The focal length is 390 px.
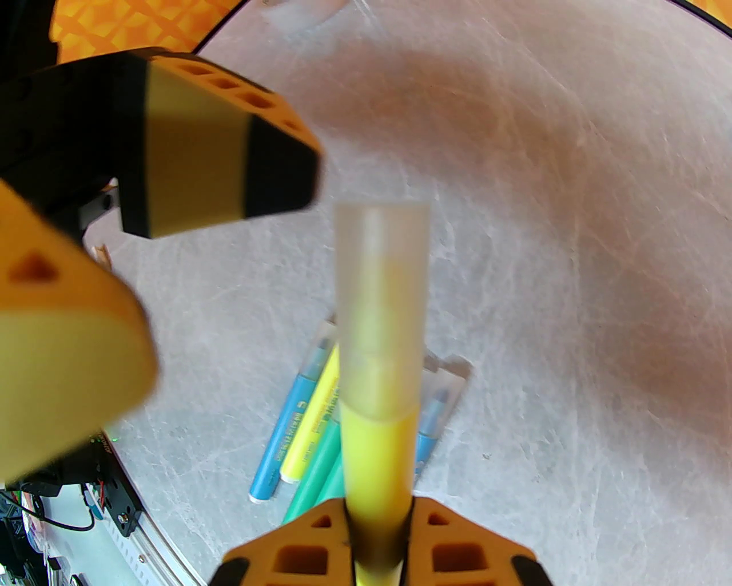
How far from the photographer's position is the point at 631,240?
0.174m

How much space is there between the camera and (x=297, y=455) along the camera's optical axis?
217mm

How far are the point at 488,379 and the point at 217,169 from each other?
165 millimetres

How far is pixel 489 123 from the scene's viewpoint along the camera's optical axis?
8.56 inches

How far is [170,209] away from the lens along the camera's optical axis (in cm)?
9.8

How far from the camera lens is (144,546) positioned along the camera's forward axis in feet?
0.932

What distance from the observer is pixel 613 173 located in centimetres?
18.2

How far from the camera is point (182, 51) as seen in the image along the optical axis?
409 mm

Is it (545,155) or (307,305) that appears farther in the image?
(307,305)

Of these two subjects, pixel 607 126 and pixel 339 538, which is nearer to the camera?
pixel 339 538

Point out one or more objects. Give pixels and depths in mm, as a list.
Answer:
- yellow pen [378,457]: 66 mm

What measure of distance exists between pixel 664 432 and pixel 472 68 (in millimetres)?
268

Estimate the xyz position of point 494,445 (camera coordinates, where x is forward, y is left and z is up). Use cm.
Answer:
(18.8, -6.7, -6.9)

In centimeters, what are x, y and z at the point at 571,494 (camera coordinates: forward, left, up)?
(16.6, -10.8, -9.5)

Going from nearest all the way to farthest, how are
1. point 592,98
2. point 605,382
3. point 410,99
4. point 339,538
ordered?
1. point 339,538
2. point 605,382
3. point 592,98
4. point 410,99

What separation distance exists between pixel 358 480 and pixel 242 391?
20.8 centimetres

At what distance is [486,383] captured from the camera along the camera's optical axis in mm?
196

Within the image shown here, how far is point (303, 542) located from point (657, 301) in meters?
0.203
